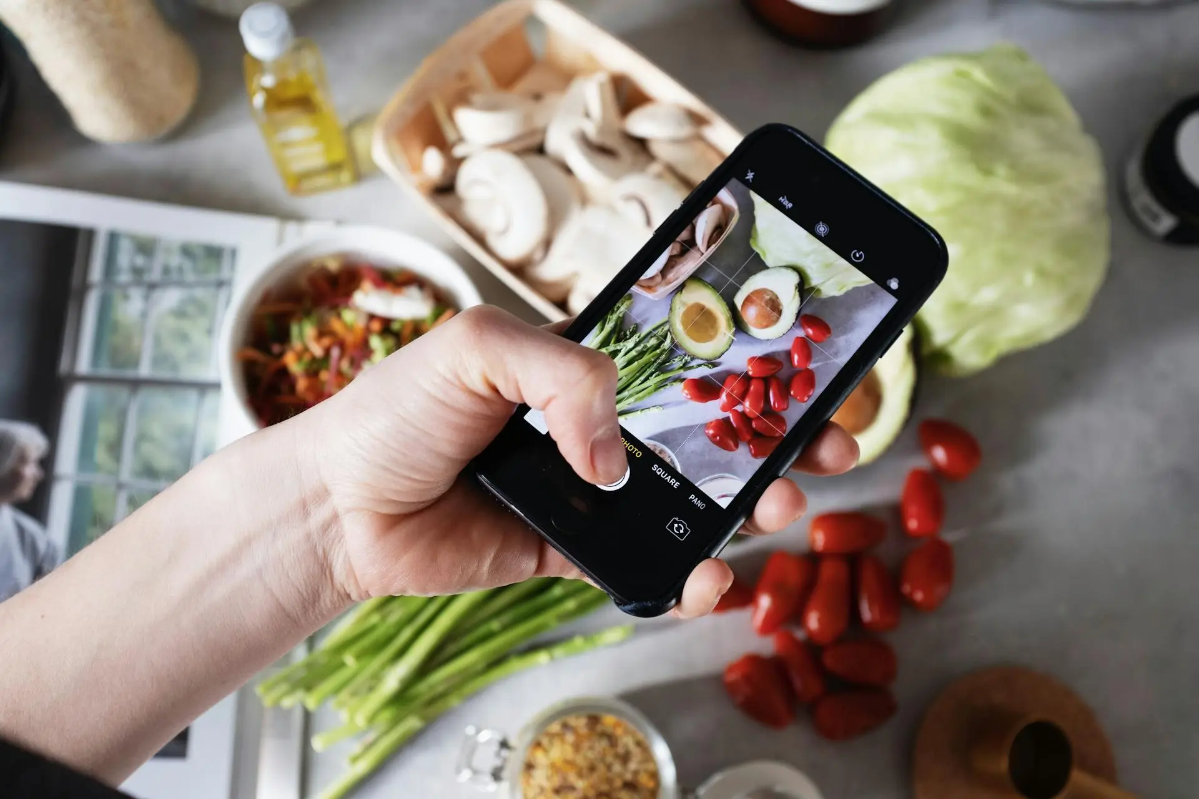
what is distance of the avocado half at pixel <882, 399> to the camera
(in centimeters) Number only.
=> 60.7
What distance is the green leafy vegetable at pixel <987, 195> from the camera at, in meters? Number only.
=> 0.596
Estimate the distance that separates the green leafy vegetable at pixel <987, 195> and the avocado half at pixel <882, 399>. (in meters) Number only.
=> 0.096
